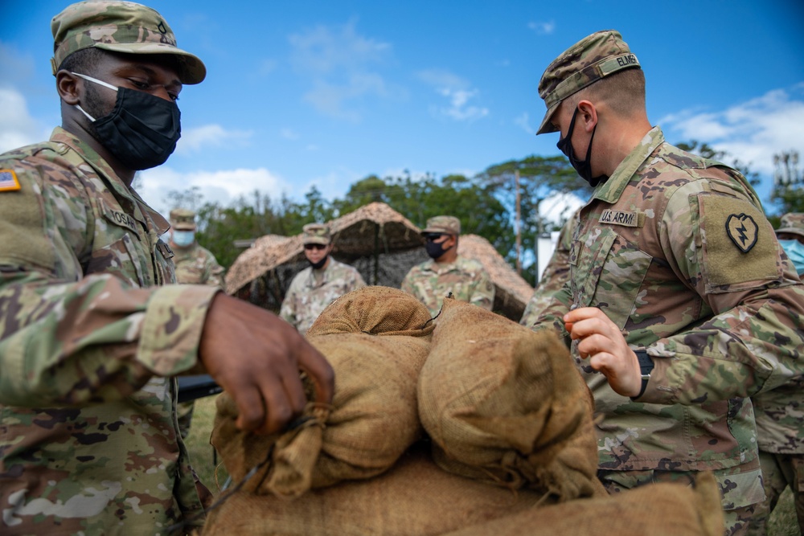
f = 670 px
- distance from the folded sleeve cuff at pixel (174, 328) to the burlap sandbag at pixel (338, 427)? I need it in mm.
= 249
